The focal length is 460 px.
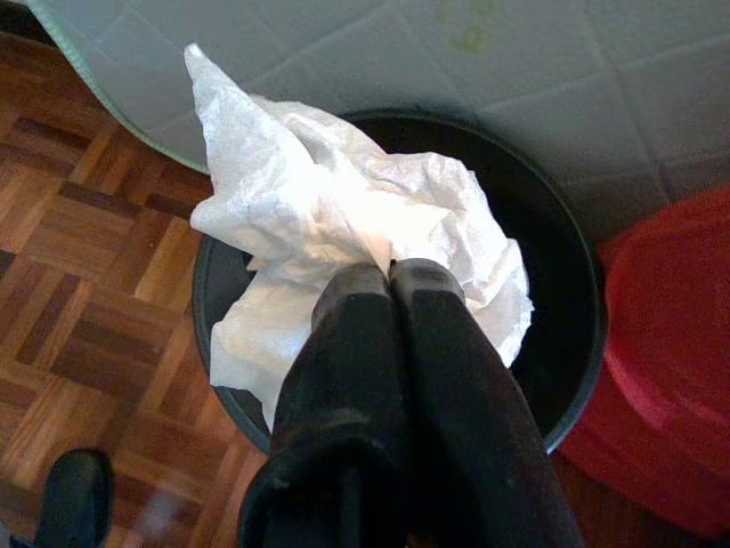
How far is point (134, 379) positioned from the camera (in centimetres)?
58.4

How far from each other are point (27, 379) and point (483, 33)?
64.7cm

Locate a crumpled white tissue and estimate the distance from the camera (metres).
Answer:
(331, 217), 0.101 metres

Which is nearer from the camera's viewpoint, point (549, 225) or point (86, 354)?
point (549, 225)

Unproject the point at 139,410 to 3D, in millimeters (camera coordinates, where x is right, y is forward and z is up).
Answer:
(-281, 574, -177)

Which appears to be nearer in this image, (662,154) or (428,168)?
(428,168)

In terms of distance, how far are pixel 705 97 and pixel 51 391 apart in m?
0.722

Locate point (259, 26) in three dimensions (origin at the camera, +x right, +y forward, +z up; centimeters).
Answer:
(-7.9, 34.7, 18.4)

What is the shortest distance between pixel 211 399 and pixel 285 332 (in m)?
0.525

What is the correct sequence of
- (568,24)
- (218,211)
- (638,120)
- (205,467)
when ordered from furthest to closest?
(205,467), (638,120), (568,24), (218,211)

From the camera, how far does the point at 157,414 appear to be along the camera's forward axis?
1.881 ft

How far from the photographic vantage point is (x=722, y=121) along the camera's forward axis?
0.977 feet

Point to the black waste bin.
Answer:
[570,330]

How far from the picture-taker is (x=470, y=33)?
29.4 cm

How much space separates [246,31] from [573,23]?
0.770 feet

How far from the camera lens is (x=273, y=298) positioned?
0.112 meters

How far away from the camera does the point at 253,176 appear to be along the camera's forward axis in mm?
102

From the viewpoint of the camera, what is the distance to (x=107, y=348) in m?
0.595

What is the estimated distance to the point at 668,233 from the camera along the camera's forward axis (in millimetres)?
275
